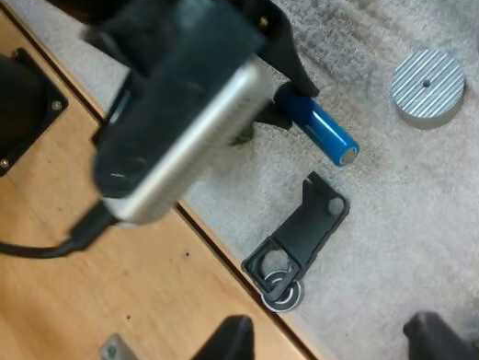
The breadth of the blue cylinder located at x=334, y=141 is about 1.6cm.
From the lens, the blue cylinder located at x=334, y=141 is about 31.2cm away.
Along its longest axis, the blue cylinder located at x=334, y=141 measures 6.2cm.
